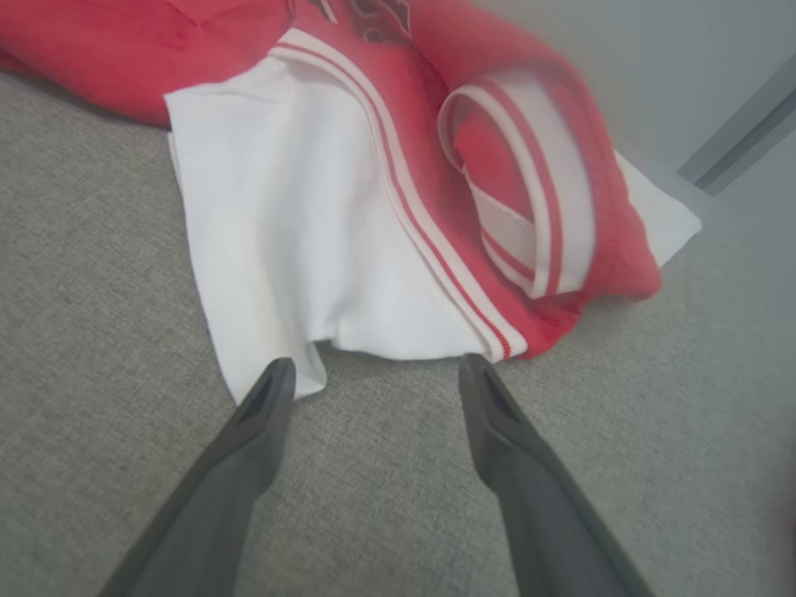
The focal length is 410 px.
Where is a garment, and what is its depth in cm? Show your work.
Position in the image: (414, 220)
Edges: (186, 219), (610, 145)
Size in pixels = √((610 − 186)² + (219 − 145)²) = 430 px
Real size ≈ 13.3 cm
Distance from the camera = focal length × real size / size in pixels = 410 × 13.3 / 430 = 12.7 cm
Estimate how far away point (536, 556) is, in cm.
6.1
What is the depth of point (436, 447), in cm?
12.3
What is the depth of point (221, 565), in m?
0.063
